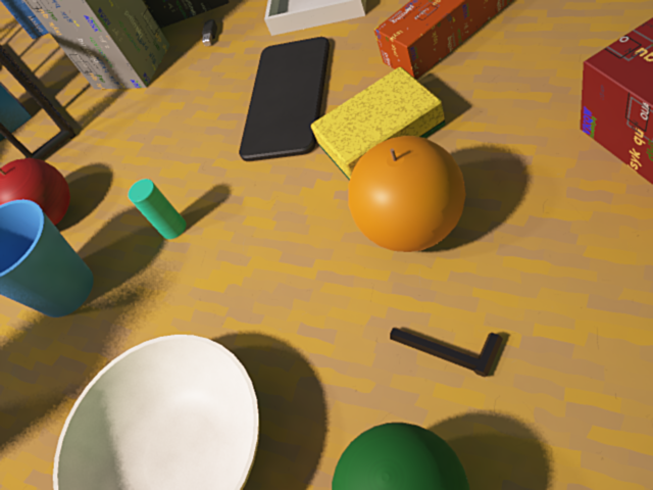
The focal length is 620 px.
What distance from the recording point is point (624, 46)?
417mm

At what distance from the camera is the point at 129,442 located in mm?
435

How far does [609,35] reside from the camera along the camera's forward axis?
1.699ft

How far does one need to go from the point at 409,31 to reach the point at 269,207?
0.19 meters

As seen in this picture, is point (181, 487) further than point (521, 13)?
No

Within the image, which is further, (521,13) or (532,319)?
(521,13)

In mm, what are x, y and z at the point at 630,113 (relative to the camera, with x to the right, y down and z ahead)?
(200, -86, 408)

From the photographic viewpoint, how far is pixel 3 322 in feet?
1.78

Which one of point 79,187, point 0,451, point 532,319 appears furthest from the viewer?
point 79,187

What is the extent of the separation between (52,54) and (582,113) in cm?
62.7

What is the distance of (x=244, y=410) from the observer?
41.2cm

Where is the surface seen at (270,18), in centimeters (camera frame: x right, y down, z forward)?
(-5.7, -23.2, 63.8)

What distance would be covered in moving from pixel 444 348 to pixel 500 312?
0.153 feet

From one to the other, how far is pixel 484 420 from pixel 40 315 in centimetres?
38.0

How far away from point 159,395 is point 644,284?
1.105 feet

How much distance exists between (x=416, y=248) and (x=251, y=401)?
151 mm

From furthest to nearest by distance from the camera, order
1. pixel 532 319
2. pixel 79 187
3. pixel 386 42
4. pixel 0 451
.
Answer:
pixel 79 187 > pixel 386 42 > pixel 0 451 > pixel 532 319

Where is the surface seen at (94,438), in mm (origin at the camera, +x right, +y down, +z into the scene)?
(-160, 133, 427)

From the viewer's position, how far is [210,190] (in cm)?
55.7

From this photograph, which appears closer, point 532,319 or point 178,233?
point 532,319

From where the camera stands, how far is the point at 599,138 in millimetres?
458

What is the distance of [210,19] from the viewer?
2.259 feet

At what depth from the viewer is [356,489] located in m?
0.31
